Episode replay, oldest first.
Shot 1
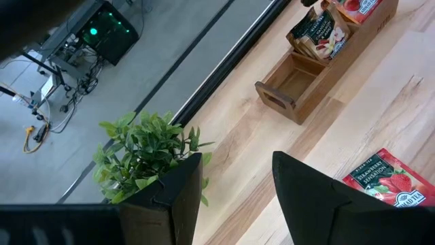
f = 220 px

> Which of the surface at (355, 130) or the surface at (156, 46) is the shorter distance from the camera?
the surface at (355, 130)
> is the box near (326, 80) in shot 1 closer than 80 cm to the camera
yes
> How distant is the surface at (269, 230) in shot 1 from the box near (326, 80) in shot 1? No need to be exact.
about 23 cm
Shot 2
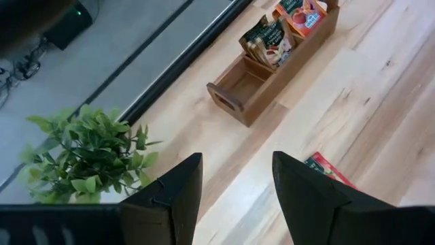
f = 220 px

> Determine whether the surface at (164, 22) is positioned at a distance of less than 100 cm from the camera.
no
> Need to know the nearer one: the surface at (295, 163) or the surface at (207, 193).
the surface at (295, 163)
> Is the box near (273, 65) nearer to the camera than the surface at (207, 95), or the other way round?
the box near (273, 65)
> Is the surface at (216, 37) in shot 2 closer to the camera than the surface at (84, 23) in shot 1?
yes
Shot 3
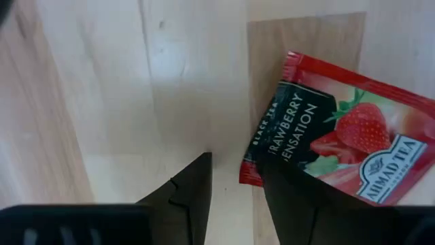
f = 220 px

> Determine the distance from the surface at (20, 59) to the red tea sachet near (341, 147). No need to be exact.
about 14 cm
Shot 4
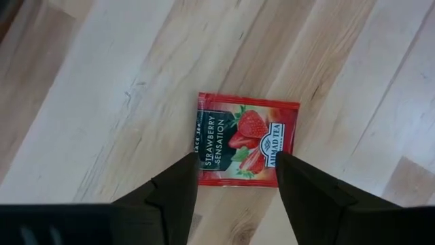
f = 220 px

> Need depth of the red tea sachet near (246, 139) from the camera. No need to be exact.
about 16 cm
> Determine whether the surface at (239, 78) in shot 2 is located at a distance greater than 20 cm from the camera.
yes
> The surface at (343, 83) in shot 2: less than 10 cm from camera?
no
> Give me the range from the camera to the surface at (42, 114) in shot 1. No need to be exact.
about 285 cm
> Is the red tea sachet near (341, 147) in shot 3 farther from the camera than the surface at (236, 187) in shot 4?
no
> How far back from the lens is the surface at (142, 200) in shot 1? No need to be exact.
about 6 cm
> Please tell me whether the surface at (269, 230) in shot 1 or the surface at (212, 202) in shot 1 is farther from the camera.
the surface at (212, 202) in shot 1
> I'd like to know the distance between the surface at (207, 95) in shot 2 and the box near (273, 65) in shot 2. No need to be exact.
about 13 cm
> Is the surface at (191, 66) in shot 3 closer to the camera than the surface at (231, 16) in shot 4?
yes
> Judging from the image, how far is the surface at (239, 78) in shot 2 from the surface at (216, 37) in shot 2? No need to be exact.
about 14 cm
